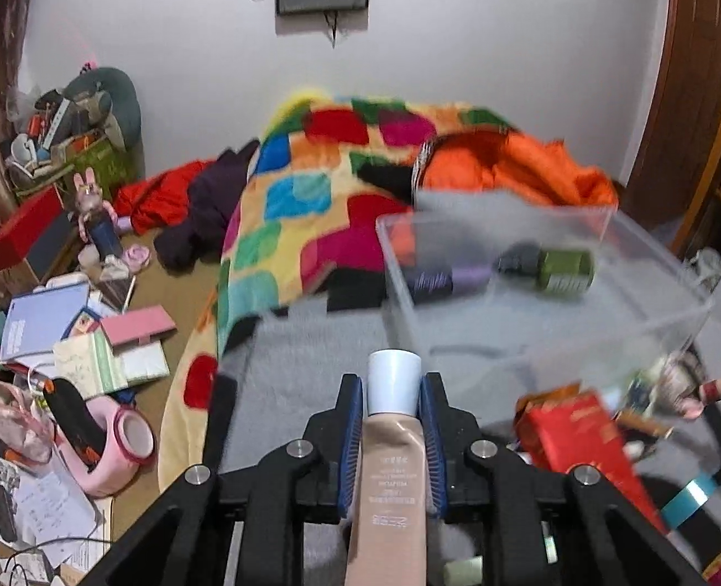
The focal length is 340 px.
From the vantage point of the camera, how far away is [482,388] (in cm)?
16.8

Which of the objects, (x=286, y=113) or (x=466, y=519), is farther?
(x=286, y=113)

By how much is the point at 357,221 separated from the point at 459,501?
494 millimetres

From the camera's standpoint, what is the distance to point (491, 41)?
1.28 m

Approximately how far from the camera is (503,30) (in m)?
1.23

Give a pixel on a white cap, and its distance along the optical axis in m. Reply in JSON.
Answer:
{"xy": [394, 383], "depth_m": 0.115}

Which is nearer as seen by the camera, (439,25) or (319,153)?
(319,153)

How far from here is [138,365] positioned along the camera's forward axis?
52.0cm

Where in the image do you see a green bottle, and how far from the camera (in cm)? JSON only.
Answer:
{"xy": [559, 269], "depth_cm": 27.4}

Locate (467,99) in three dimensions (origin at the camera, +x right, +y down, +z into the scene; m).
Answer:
(0.543, -1.032, 1.529)

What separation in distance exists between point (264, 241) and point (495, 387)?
1.491 ft

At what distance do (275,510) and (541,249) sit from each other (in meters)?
0.31

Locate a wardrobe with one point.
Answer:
(698, 80)

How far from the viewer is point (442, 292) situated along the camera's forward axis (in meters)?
0.29

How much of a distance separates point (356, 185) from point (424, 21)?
1.26 m

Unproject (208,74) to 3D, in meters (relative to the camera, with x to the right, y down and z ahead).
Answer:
(-0.755, -1.036, 1.259)

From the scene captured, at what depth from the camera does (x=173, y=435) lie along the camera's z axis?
364 mm

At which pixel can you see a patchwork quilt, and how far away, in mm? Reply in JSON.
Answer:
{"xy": [294, 202], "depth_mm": 604}

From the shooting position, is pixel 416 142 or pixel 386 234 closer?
pixel 386 234

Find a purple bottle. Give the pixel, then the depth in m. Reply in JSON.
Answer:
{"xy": [449, 280], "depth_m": 0.287}

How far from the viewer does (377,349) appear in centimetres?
25.9

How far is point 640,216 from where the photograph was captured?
5.501ft

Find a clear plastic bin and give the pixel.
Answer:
(642, 273)
